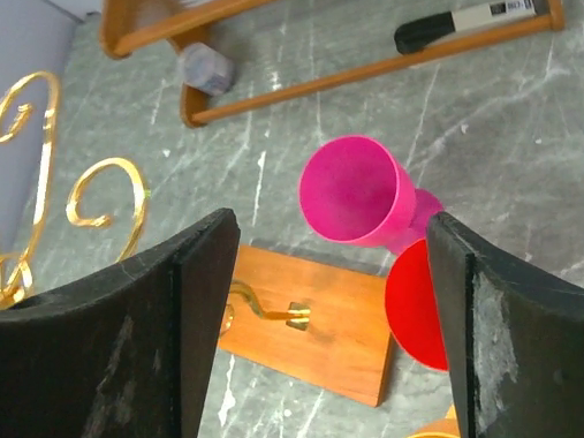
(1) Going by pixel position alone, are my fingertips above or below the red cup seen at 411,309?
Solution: Above.
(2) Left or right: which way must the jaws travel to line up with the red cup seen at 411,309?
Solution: right
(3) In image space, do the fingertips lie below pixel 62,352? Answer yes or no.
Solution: No.
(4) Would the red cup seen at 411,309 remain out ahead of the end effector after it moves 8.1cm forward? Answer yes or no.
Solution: No.
